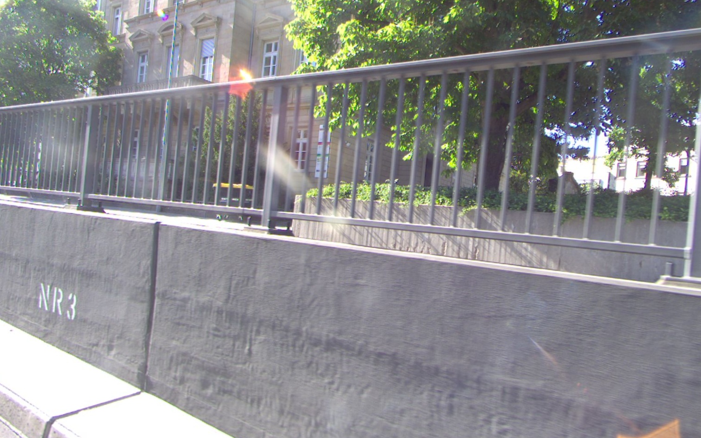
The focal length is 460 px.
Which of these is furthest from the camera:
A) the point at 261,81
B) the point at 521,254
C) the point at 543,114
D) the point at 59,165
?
the point at 521,254

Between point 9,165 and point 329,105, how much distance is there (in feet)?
15.0

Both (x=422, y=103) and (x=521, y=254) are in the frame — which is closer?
(x=422, y=103)

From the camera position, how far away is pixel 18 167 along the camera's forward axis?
17.4 feet

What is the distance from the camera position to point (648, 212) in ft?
21.5

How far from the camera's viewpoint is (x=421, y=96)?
8.13ft

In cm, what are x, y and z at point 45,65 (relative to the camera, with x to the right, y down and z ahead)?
(-1738, -848, 2801)

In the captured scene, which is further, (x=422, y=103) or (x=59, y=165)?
(x=59, y=165)

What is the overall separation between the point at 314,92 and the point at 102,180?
8.06 ft

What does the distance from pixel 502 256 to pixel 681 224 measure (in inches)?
103

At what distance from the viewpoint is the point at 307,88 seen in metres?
3.02

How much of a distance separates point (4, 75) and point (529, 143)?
25.1 meters

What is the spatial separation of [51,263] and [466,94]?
362 cm

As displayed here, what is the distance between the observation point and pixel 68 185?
464 cm

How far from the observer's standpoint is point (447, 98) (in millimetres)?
2316

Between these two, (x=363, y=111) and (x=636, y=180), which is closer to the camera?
(x=363, y=111)

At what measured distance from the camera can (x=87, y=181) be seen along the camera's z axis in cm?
447

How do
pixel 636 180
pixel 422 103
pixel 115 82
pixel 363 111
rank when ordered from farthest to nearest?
pixel 636 180 → pixel 115 82 → pixel 363 111 → pixel 422 103

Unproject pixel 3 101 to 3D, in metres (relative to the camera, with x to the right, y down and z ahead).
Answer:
(-18.49, -6.07, 26.39)

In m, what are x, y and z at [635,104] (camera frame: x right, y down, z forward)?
(1.22, -0.47, 1.87)

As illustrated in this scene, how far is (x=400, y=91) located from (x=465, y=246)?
570 cm

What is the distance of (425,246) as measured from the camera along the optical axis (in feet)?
27.6

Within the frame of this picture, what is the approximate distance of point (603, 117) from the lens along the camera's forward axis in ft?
6.44
